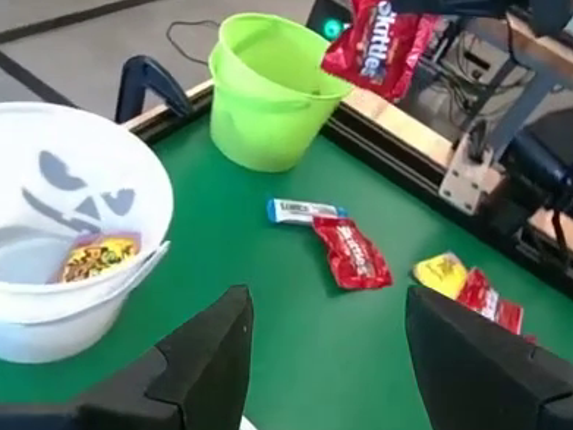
gripper tip distance to the white bucket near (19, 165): 31 centimeters
gripper tip distance to the yellow packet near (440, 272): 44 centimeters
gripper tip distance to the red packet near (355, 259): 37 centimeters
